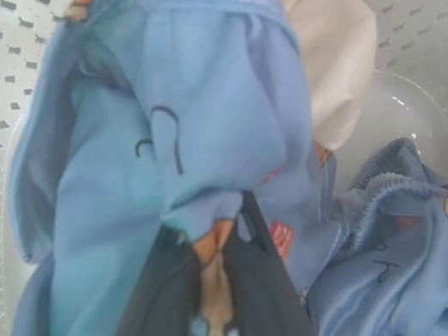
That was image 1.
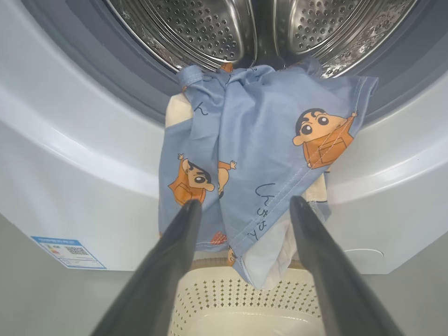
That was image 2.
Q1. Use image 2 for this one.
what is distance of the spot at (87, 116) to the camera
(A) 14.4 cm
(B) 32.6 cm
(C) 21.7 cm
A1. C

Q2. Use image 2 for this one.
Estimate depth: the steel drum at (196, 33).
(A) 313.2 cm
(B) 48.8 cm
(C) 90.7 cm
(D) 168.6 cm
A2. B

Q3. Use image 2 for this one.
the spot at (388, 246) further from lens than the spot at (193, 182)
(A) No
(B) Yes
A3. B

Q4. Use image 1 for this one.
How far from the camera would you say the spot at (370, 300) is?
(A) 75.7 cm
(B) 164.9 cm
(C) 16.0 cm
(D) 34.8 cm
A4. C

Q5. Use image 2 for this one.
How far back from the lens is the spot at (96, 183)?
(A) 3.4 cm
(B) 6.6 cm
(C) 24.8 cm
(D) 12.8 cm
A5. C

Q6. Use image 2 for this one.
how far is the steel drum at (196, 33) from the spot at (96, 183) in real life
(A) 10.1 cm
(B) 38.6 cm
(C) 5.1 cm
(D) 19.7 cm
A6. B

